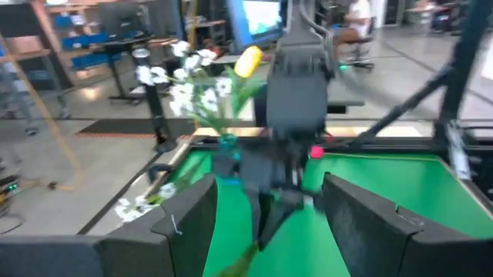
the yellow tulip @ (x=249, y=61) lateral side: left
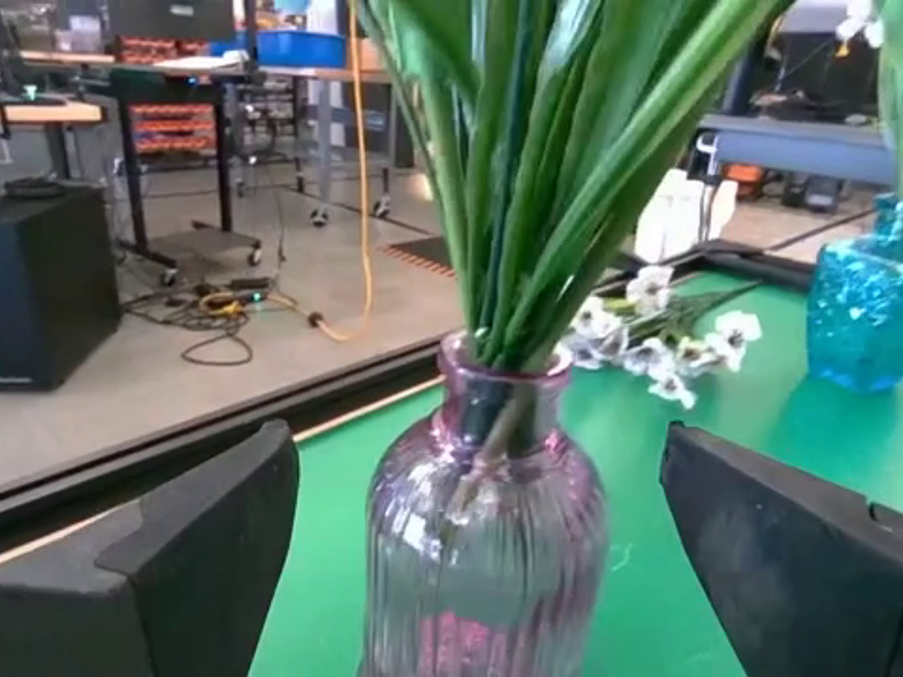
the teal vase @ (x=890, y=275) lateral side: right
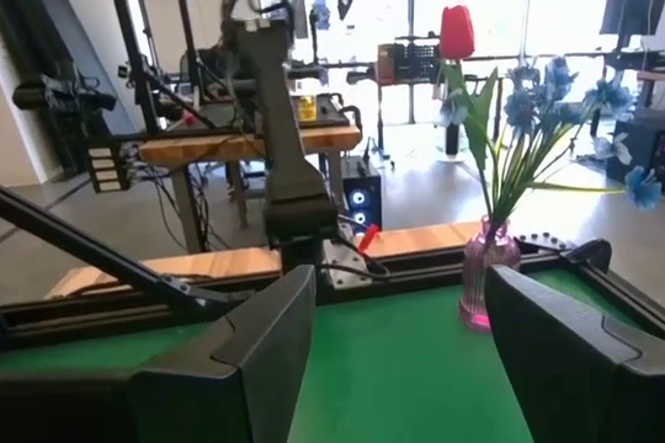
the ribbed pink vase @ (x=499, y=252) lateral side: right
